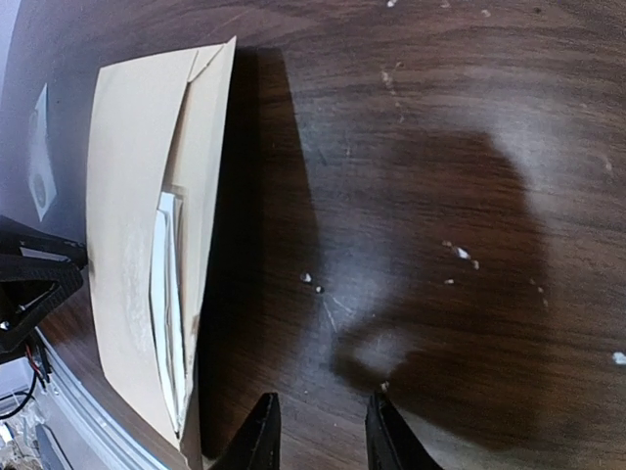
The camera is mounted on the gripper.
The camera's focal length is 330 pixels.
Which has more distance from the camera: the letter @ (167, 294) or the small pale sticker card @ (39, 157)?
[A] the letter [B] the small pale sticker card
Answer: B
How far off is the letter @ (167, 294) from the small pale sticker card @ (39, 157)?
[A] 0.227 m [B] 0.322 m [C] 0.456 m
Answer: A
What depth does the camera see the envelope @ (127, 195) at?
[A] 0.041 m [B] 0.265 m [C] 0.142 m [D] 0.076 m
Answer: C
depth from camera for the point at (548, 343)
[A] 0.136 m [B] 0.074 m
Answer: B
Of the two, the point at (424, 244) and the point at (142, 246), which is closest to the camera?
[A] the point at (424, 244) [B] the point at (142, 246)
Answer: A
distance the envelope @ (127, 195) and the point at (424, 244)
[A] 0.135 m [B] 0.074 m [C] 0.453 m [D] 0.247 m
Answer: A
